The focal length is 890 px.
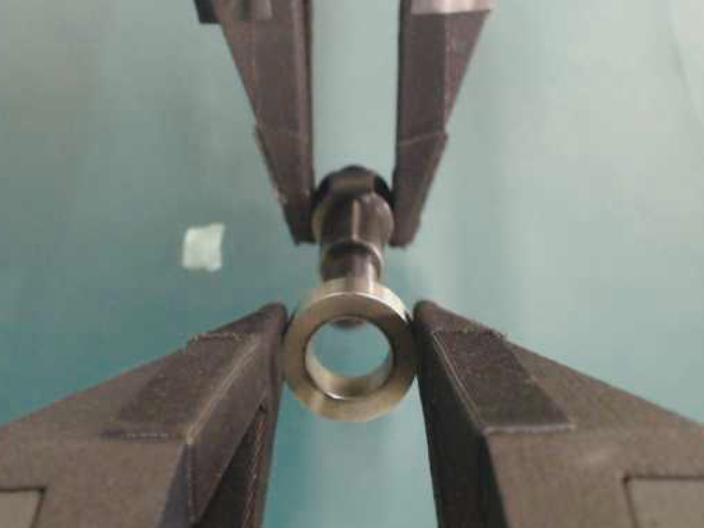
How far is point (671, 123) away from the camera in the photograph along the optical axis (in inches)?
13.32

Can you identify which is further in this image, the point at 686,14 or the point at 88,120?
the point at 686,14

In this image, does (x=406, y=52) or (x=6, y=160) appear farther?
(x=6, y=160)

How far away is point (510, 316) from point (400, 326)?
0.135 meters

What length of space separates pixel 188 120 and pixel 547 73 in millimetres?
138

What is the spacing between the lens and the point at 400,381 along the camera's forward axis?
16.0 centimetres

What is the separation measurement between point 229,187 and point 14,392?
91 mm

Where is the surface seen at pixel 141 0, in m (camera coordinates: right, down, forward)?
(-0.074, -0.093, 0.316)

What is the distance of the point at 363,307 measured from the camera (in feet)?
0.511

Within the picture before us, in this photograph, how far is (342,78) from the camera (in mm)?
311

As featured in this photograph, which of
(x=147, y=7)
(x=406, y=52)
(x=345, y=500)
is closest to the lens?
(x=406, y=52)

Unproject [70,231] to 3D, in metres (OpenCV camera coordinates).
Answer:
(-0.085, -0.010, 0.271)

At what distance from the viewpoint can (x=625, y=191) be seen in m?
0.320

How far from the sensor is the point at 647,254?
30.9 cm

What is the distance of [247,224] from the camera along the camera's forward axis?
0.279 metres

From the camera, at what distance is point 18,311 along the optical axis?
0.835 ft

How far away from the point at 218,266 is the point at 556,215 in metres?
0.120

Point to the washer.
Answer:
[347,353]
